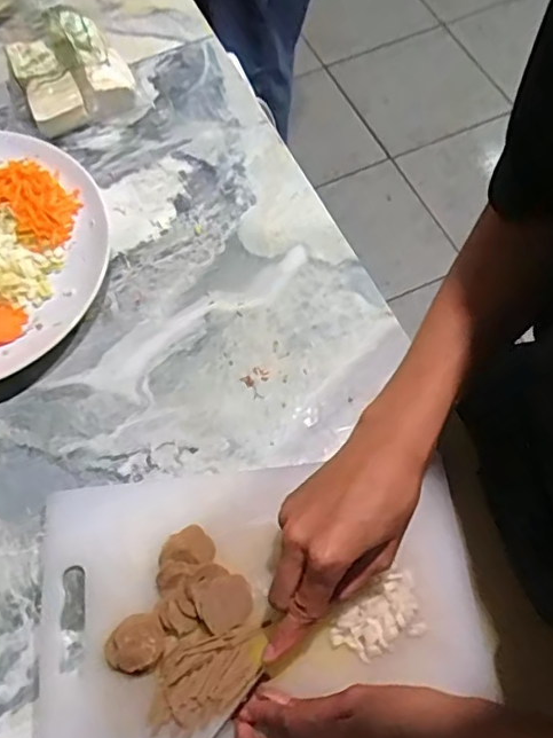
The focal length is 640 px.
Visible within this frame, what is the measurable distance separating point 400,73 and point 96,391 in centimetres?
159.8

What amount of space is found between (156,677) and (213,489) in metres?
0.14

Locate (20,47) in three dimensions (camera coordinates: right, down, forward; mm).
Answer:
(-239, -295, 631)

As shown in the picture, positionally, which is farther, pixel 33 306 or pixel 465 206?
pixel 465 206

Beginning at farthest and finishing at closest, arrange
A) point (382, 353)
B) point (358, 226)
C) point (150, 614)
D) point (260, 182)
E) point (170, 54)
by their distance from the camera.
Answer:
point (358, 226) > point (170, 54) > point (260, 182) > point (382, 353) > point (150, 614)

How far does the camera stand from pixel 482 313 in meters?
0.45

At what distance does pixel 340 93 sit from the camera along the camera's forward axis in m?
1.77

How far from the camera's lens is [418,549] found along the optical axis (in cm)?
43.4

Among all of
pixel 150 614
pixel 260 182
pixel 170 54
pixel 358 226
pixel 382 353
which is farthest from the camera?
pixel 358 226

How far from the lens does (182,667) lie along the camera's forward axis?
0.40 meters

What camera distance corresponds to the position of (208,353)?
1.745ft

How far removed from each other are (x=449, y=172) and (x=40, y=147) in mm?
1343

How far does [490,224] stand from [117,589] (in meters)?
0.36

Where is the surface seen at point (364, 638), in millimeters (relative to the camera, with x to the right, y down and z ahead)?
(58, 179, 409)

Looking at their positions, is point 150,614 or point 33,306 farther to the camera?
point 33,306

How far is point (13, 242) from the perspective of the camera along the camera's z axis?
55.7cm

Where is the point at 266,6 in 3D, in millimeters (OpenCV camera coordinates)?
(-18, -599, 1151)

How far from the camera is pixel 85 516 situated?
1.522 feet

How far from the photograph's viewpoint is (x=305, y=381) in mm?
517

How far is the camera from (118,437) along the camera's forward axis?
0.50 m

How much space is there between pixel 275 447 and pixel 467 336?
0.17m

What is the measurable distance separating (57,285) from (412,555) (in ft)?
1.18

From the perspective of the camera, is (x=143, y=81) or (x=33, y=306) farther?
(x=143, y=81)
